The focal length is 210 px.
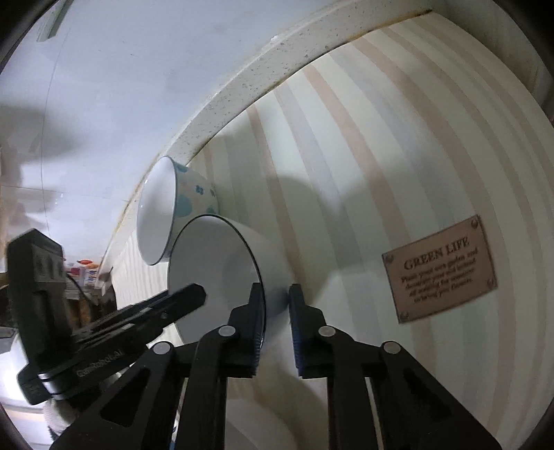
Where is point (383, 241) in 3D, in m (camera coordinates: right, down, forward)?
(0.071, 0.004, 0.129)

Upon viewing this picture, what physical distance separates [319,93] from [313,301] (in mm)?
179

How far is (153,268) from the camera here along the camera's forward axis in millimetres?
332

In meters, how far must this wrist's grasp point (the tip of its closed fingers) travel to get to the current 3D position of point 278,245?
0.056

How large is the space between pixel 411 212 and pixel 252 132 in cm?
16.9

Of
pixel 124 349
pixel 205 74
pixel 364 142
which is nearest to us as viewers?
pixel 124 349

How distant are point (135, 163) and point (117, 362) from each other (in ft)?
0.902

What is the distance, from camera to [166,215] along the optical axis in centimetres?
23.7

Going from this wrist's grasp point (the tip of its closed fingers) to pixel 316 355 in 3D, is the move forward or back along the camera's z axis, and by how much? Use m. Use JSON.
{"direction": "back", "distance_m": 0.060}

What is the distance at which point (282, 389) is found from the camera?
0.545ft

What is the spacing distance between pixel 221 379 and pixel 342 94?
0.204m

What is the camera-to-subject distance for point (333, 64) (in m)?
0.151

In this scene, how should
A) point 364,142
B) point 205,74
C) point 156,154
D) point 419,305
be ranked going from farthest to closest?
1. point 156,154
2. point 205,74
3. point 364,142
4. point 419,305

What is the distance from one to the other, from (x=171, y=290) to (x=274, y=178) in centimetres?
13.5

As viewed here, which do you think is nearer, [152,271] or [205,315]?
[205,315]

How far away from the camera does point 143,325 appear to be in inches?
4.20

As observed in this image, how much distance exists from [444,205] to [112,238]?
0.607 m

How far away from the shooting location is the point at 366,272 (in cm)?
13.5

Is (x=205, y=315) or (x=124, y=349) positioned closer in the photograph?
(x=124, y=349)

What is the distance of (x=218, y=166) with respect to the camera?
23.3 cm

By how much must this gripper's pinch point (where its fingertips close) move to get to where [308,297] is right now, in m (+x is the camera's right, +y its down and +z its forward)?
(0.024, 0.011, 0.030)

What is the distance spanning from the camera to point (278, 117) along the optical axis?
18.6 cm

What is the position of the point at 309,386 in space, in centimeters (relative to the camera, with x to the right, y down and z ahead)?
(2.9, 13.1, 15.1)

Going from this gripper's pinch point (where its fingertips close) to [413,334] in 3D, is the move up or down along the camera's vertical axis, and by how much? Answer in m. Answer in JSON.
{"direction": "down", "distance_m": 0.029}

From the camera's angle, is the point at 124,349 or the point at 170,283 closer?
the point at 124,349

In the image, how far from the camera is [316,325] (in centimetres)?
8.2

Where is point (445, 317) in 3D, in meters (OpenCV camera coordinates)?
(0.109, 0.053, 0.099)
